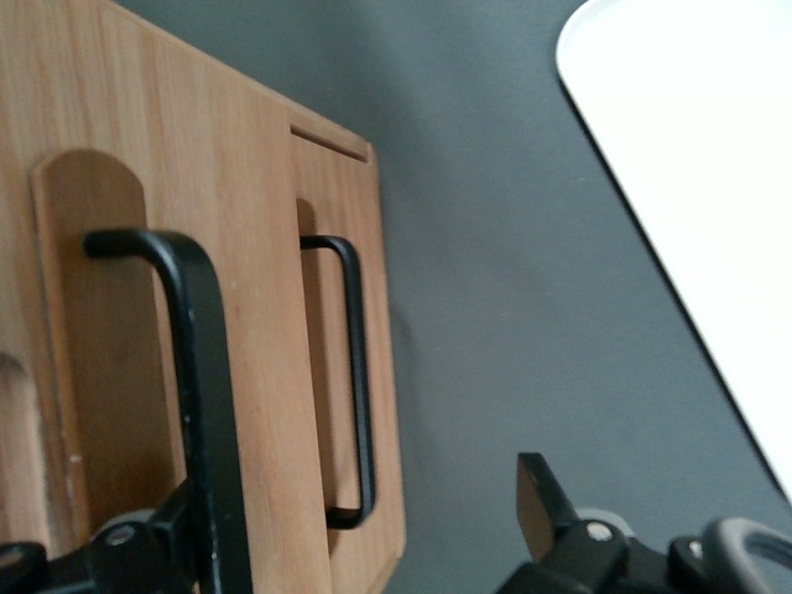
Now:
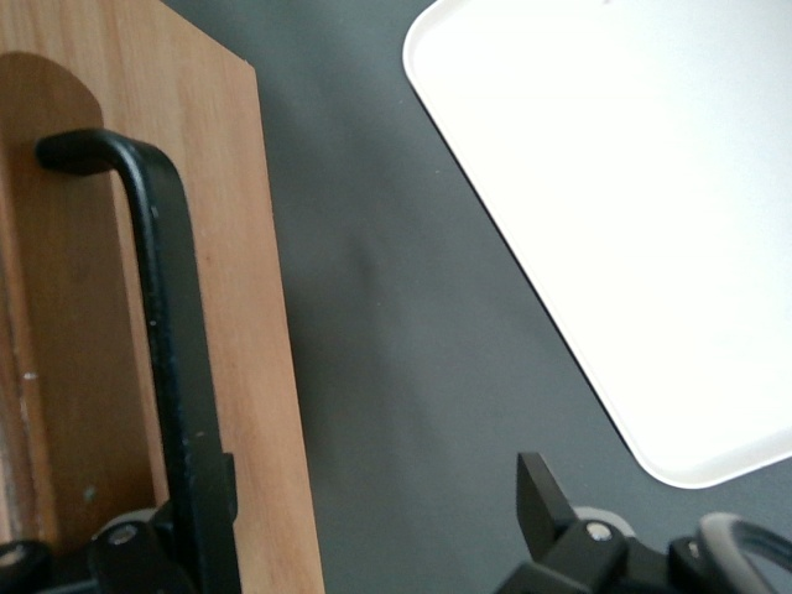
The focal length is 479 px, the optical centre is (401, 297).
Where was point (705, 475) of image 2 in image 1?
out of view
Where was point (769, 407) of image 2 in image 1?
out of view
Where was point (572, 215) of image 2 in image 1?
[726, 227]
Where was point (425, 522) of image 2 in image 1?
hidden
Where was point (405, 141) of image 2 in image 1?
[548, 141]
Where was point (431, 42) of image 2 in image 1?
[585, 39]
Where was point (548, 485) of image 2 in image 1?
on the gripper
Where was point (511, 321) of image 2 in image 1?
[649, 330]
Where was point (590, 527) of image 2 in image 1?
on the gripper
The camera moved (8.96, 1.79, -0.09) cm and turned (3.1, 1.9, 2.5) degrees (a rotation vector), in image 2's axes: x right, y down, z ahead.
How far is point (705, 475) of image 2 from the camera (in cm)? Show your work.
In image 1: out of view, so can't triangulate
Depth by eye ≈ 32.1 cm
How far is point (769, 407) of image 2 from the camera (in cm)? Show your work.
In image 1: out of view, so can't triangulate
Depth by eye ≈ 30.7 cm
